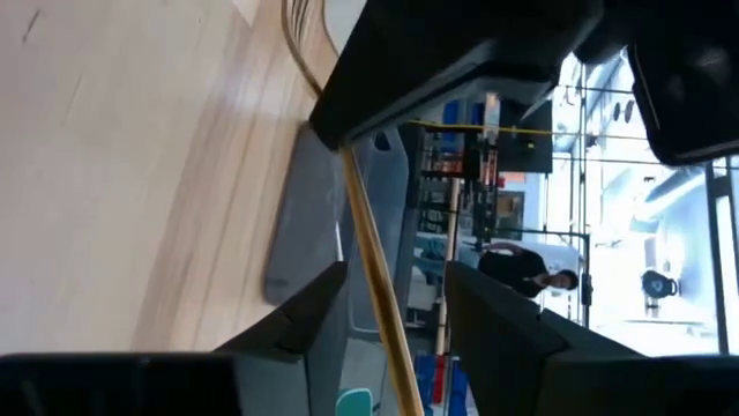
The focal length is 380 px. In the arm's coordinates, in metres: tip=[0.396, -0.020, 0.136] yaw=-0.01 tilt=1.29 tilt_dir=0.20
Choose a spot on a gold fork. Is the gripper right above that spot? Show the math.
Gold fork: at (375, 272)
Where the gripper would land: (372, 270)
Offset right in the image ≈ 0.003 m
Offset up in the image ≈ -0.001 m
Image right, in the arm's axes = (cos(yaw), sin(yaw)) = (cos(-0.01), sin(-0.01)) = (1.000, -0.010)
Image up, in the arm's axes = (-sin(yaw), cos(yaw)) = (0.010, 1.000)
Move = offset right × image right + offset up × image up = 0.003 × (1.000, -0.010) + (-0.001) × (0.010, 1.000) = (0.003, -0.001) m
New position = tip + move = (0.396, -0.020) + (0.003, -0.001) = (0.399, -0.021) m
Length of the move = √(0.003² + (-0.001)²) = 0.003 m
Lined up (within 0.02 m)? 0.003 < 0.02, so yes
